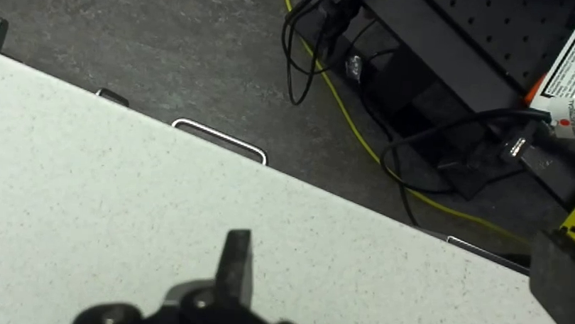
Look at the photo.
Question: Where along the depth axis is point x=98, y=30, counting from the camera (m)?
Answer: The depth is 1.3 m.

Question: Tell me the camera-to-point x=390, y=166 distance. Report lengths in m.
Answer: Around 1.2 m.

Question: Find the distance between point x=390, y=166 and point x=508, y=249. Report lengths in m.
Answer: I get 0.3 m.

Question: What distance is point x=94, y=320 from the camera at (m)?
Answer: 0.1 m, roughly.

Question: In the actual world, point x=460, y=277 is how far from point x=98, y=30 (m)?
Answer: Looks like 1.2 m.

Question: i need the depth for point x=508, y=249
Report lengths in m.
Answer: I'd say 1.2 m.

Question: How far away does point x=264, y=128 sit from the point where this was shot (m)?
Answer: Point x=264, y=128 sits about 1.3 m away.

